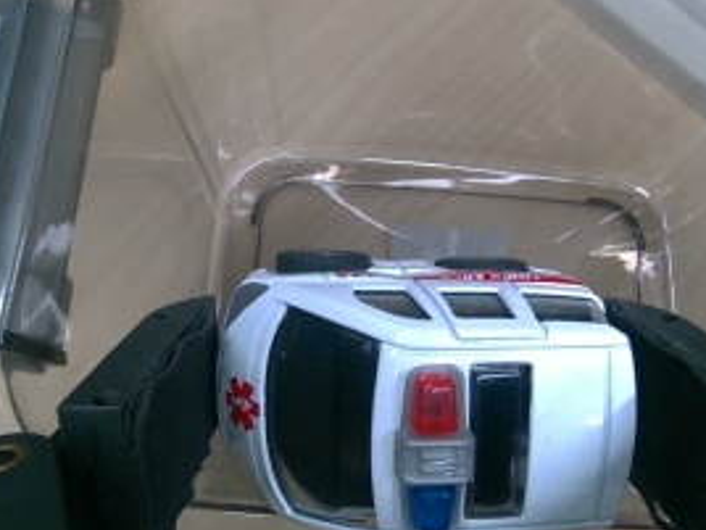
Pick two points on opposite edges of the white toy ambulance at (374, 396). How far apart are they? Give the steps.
Physical size ~ 6.0 cm
Opposite edges: (219, 396), (630, 396)
Size in the image = 630 - 219 = 411 px
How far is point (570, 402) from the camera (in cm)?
7.8
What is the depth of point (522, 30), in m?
0.282
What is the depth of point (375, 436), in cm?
7.6
